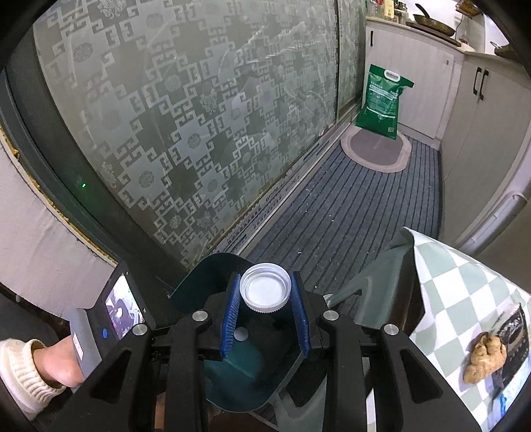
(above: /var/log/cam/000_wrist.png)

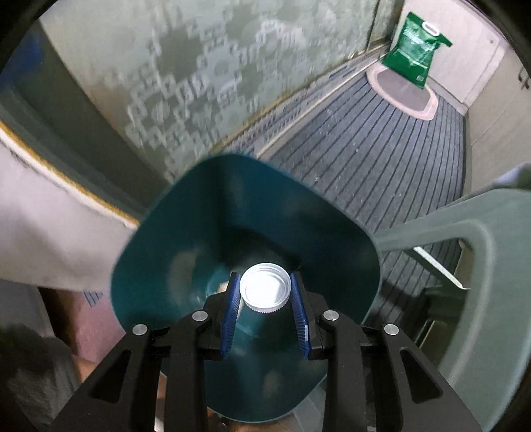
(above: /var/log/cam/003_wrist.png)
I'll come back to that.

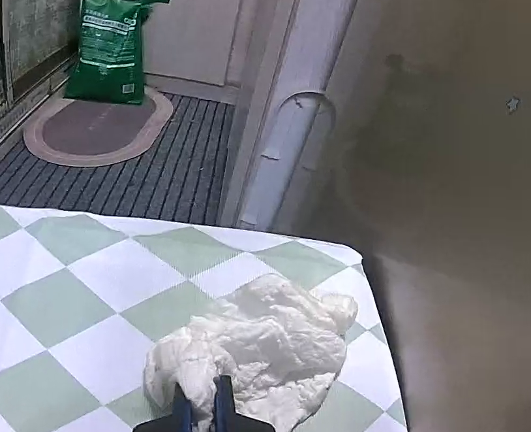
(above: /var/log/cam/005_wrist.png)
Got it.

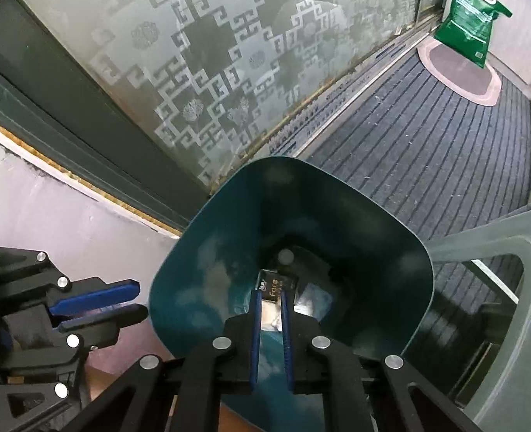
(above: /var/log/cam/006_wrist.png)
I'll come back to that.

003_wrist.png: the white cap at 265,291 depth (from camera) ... 122 millimeters
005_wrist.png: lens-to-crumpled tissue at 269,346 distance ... 121 millimeters
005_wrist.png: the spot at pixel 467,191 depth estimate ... 139 millimeters
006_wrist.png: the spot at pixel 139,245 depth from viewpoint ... 267 millimeters
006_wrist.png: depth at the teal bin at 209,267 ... 291 millimeters
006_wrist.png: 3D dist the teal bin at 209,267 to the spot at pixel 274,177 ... 138 millimeters
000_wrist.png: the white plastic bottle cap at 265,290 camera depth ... 122 millimeters
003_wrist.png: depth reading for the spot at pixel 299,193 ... 201 millimeters
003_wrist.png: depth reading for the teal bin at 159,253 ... 224 millimeters
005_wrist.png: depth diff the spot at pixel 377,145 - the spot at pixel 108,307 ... 106 millimeters
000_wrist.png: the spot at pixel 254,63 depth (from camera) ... 329 millimeters
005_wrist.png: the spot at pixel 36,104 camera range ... 1028 millimeters
